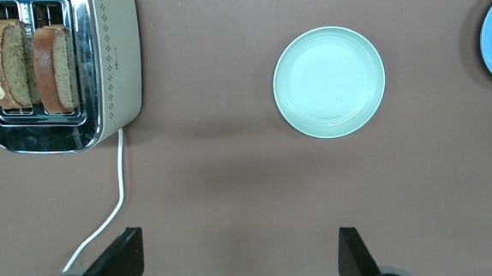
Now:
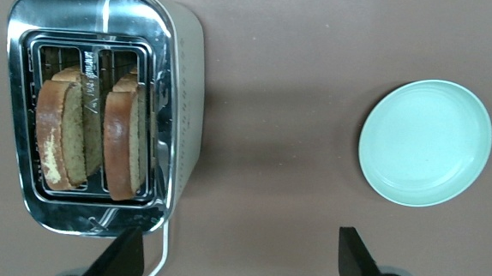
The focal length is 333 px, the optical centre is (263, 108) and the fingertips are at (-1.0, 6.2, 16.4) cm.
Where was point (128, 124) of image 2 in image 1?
[51, 50]
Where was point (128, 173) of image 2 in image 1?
[55, 89]
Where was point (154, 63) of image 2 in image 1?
[75, 10]
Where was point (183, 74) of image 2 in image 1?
[104, 21]
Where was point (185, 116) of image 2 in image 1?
[110, 56]
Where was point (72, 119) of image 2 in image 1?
[13, 52]
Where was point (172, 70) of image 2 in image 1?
[90, 16]
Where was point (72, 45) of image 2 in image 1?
out of view
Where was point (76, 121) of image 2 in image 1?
[18, 55]
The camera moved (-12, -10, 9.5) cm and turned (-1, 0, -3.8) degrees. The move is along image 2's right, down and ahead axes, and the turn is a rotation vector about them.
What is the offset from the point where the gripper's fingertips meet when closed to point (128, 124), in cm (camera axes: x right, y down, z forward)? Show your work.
In image 1: (51, 50)
Lens distortion: small
Without the rotation = (51, 50) rotated by (1, 0, 3.8) degrees = (55, 30)
Disparity in y = 30 - 124 = -94 px
Pixels from centre = 30 - 108 = -78 px
Depth = (focal length × move down - pixels from centre × move ahead) / disparity = (333 × (-10) - (-78) × 9.5) / (-94) = (-3330 - (-741)) / (-94) = -2589 / (-94) = 27.5 cm
Right of the camera = (x - centre x) × depth / focal length = (128 - 263) × 27.5 / 333 = -11.1 cm
Down from the camera = (y - centre y) × depth / focal length = (124 - 108) × 27.5 / 333 = 1.3 cm
From the fingertips = (right, down, depth) - fingertips = (-11.1, 1.3, 27.5) - (-1.0, 6.2, 16.4) = (-10.1, -4.9, 11.1) cm
Would closing now pinch that exact spot? no
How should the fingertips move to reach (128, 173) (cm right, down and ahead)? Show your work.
In image 1: (55, 89)
Lens distortion: small
Without the rotation = (55, 89) rotated by (1, 0, 3.8) degrees = (57, 69)
Disparity in y = 69 - 173 = -104 px
Pixels from centre = 69 - 108 = -39 px
Depth = (focal length × move down - pixels from centre × move ahead) / disparity = (333 × (-10) - (-39) × 9.5) / (-104) = (-3330 - (-370.5)) / (-104) = -2959.5 / (-104) = 28.5 cm
Right of the camera = (x - centre x) × depth / focal length = (128 - 263) × 28.5 / 333 = -11.6 cm
Down from the camera = (y - centre y) × depth / focal length = (173 - 108) × 28.5 / 333 = 5.6 cm
From the fingertips = (right, down, depth) - fingertips = (-11.6, 5.6, 28.5) - (-1.0, 6.2, 16.4) = (-10.6, -0.6, 12.1) cm
Would closing now pinch that exact spot? no
